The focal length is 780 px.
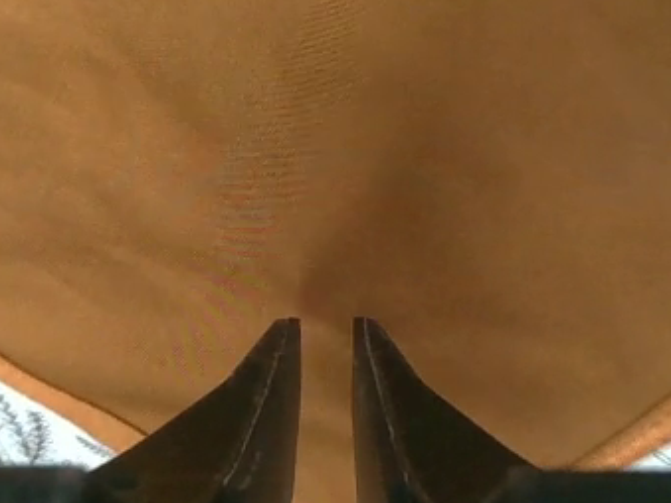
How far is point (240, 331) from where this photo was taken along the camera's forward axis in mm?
166

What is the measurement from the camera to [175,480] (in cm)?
7.5

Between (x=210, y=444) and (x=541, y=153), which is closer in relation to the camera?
(x=210, y=444)

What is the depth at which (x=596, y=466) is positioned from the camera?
6.40 inches

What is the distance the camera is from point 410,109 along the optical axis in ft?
0.424

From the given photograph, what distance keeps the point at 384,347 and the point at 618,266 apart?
45mm

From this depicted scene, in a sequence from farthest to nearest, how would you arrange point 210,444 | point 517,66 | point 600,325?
point 600,325
point 517,66
point 210,444

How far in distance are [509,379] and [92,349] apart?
3.73 inches

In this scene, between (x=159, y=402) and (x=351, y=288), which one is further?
(x=159, y=402)

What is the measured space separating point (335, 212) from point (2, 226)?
75 millimetres

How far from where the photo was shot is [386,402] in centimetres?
10.1

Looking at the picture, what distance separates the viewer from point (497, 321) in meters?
0.149

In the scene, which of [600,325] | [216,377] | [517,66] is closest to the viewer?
[517,66]

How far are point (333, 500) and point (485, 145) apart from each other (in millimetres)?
102

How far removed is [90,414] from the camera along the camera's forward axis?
0.195m

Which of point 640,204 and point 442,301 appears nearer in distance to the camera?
point 640,204

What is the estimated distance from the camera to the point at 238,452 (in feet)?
0.276

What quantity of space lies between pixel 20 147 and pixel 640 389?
0.425ft

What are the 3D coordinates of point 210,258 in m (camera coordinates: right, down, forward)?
(-0.025, 0.001, 0.157)

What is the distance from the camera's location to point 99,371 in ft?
0.604

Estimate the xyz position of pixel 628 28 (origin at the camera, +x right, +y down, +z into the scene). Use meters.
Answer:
(0.043, -0.033, 0.114)

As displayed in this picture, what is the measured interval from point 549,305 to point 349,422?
0.181 ft

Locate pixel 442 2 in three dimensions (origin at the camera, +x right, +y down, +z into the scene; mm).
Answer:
(16, -38, 118)
